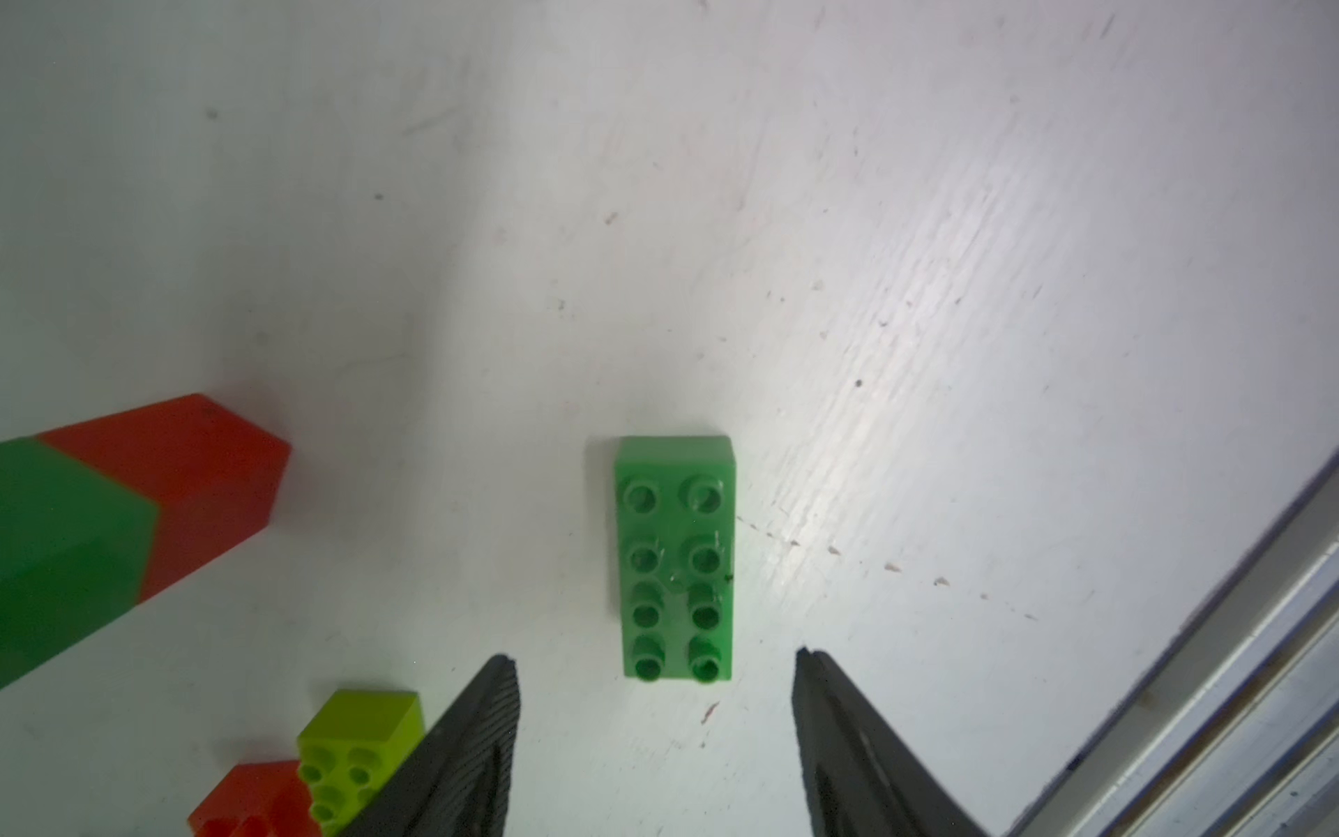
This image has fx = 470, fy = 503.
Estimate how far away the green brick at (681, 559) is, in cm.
12.3
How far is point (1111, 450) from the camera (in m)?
0.130
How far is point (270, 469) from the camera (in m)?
0.143
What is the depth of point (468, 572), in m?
0.154
